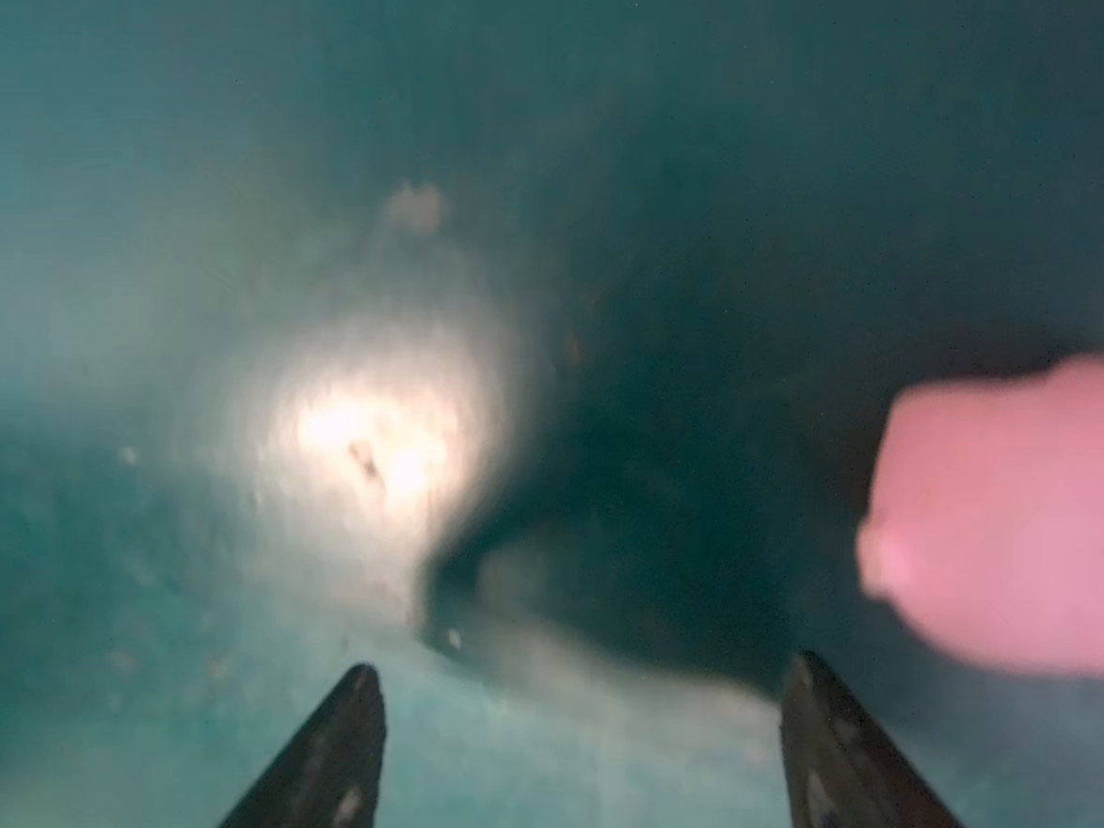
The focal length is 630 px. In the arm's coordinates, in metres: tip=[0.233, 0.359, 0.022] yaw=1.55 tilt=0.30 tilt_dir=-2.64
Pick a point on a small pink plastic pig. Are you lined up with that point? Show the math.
Small pink plastic pig: pixel (1096, 537)
Going straight down, the gripper lands at: (571, 648)
Gap right in the picture ≈ 0.069 m
Gap up in the picture ≈ 0.027 m
Picture right, in the arm's axes = (cos(yaw), sin(yaw)) = (cos(1.55), sin(1.55)) = (0.021, 1.000)
Picture up, in the arm's axes = (-sin(yaw), cos(yaw)) = (-1.000, 0.021)
Move = gap right × picture right + gap up × picture up = 0.069 × (0.021, 1.000) + 0.027 × (-1.000, 0.021) = (-0.026, 0.070) m
New position = tip + move = (0.233, 0.359) + (-0.026, 0.070) = (0.207, 0.429) m
Length of the move = √((-0.026)² + 0.070²) = 0.075 m
Lined up (within 0.02 m)? 0.075 ≥ 0.02, so no
